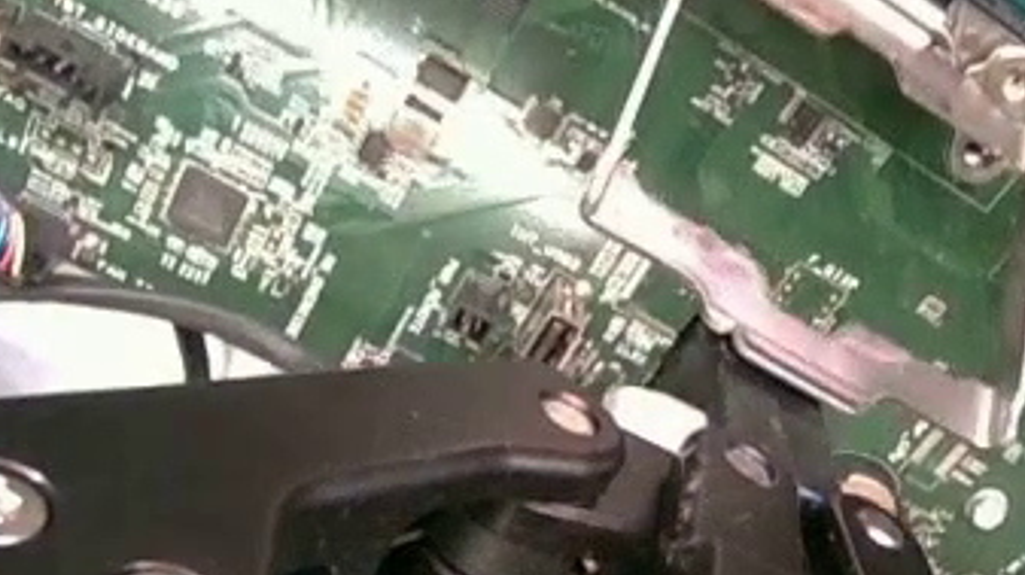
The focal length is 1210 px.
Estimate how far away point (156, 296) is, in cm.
19.6
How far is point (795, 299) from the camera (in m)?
0.20
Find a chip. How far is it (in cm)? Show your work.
Pixel: (205, 208)
Endpoints: (170, 191), (238, 225)
Span in pixels = √((238 − 170)² + (225 − 191)²) = 76 px
Actual span ≈ 1.2 cm
Distance = focal length × actual span ÷ span in pixels = 1210 × 1.2 ÷ 76 = 19.1 cm
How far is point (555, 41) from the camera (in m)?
0.18
